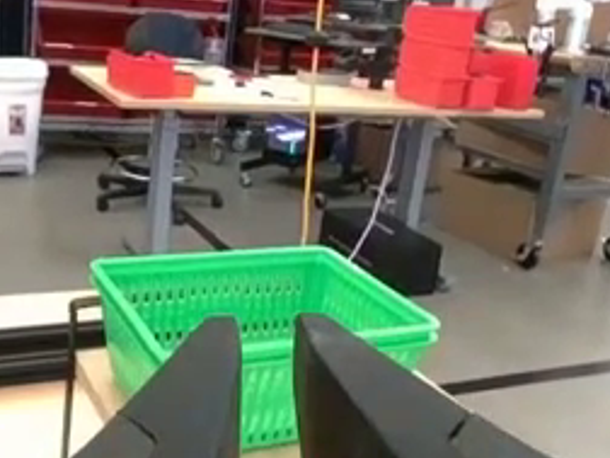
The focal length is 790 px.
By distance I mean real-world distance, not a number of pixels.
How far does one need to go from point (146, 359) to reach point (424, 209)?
11.984ft

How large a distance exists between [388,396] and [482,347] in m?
2.782

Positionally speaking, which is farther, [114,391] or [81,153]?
[81,153]

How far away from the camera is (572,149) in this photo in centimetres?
360.0

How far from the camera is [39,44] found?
363.7cm

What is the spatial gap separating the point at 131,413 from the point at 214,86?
105.59 inches

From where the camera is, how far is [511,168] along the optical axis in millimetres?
3702

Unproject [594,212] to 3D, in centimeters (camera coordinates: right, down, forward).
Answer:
(129.3, -8.1, 377.9)

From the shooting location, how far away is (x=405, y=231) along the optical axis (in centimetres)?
306.2

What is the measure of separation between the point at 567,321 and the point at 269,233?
3.887 ft

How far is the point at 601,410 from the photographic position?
2.517m

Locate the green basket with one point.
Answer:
[243, 296]

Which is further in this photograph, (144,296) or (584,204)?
(584,204)

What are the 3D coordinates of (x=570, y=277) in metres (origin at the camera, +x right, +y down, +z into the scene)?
(1.120, 0.205, 3.572)

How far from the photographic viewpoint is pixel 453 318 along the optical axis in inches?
117.15

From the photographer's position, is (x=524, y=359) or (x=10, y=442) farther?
(x=524, y=359)

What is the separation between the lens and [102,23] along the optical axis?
3771mm

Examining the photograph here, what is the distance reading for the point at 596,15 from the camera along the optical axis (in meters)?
3.434
